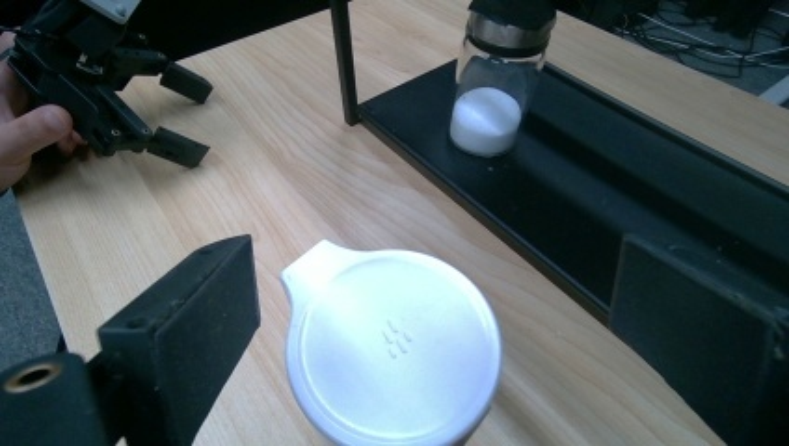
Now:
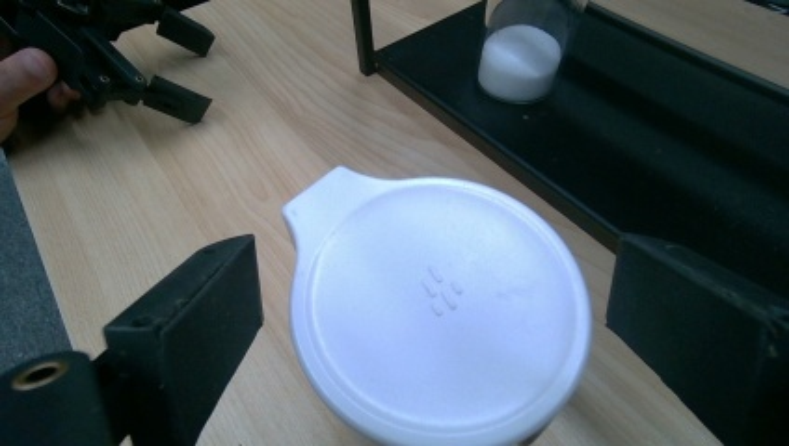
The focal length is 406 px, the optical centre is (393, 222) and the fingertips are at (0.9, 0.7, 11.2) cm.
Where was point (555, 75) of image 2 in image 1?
[516, 132]
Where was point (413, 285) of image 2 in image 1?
[376, 334]
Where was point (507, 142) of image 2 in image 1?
[473, 192]
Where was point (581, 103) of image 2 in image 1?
[539, 156]
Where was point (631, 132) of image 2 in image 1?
[581, 184]
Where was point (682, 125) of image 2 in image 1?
[625, 178]
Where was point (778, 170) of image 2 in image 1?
[703, 220]
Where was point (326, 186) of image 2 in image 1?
[314, 255]
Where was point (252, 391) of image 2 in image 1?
[242, 416]
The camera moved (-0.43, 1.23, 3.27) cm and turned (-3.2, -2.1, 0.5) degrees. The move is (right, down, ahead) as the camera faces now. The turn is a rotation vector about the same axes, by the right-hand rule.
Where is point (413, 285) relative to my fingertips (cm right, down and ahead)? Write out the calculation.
Match in image 1: (376, 334)
Lens distortion: small
With the camera's turn undone = (376, 334) rotated by (3.2, 2.1, -0.5) degrees = (392, 310)
Parallax in y = 310 − 285 = 25 px
Pixels from centre = 310 − 222 = 88 px
Depth = (focal length × move down − pixels from centre × move ahead) / parallax = (406 × 1.23 − 88 × 3.27) / 25 = (499.38 − 287.76) / 25 = 211.62 / 25 = 8.5 cm
Right of the camera = (x − centre x) × depth / focal length = (413 − 393) × 8.5 / 406 = 0.4 cm
Down from the camera = (y − centre y) × depth / focal length = (285 − 222) × 8.5 / 406 = 1.3 cm
From the fingertips = (right, down, depth) − fingertips = (0.4, 1.3, 8.5) − (0.9, 0.7, 11.2) = (-0.5, 0.6, -2.7) cm
Is that point where the fingertips would close? maybe
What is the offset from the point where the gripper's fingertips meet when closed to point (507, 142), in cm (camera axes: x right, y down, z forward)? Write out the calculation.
Match in image 1: (473, 192)
Lens distortion: small
With the camera's turn undone = (473, 192) rotated by (3.2, 2.1, -0.5) degrees = (489, 168)
Parallax in y = 168 − 142 = 26 px
Pixels from centre = 168 − 222 = -54 px
Depth = (focal length × move down − pixels from centre × move ahead) / parallax = (406 × 1.23 − (-54) × 3.27) / 26 = (499.38 − (-176.58)) / 26 = 675.96 / 26 = 26.0 cm
Right of the camera = (x − centre x) × depth / focal length = (507 − 393) × 26.0 / 406 = 7.3 cm
Down from the camera = (y − centre y) × depth / focal length = (142 − 222) × 26.0 / 406 = -5.1 cm
From the fingertips = (right, down, depth) − fingertips = (7.3, -5.1, 26.0) − (0.9, 0.7, 11.2) = (6.4, -5.8, 14.8) cm
Is that point where the fingertips would close? no
